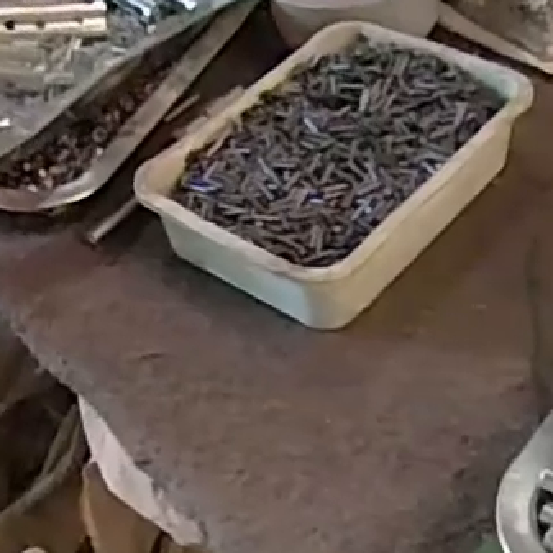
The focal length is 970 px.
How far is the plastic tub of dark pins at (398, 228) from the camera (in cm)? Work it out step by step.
Endpoints: (213, 276), (446, 45)
Actual span ≈ 16.1 cm
Apparent span = √((446 - 213)² + (276 - 45)²) = 328 px
Distance = focal length × actual span / apparent span = 970 × 16.1 / 328 = 47.6 cm
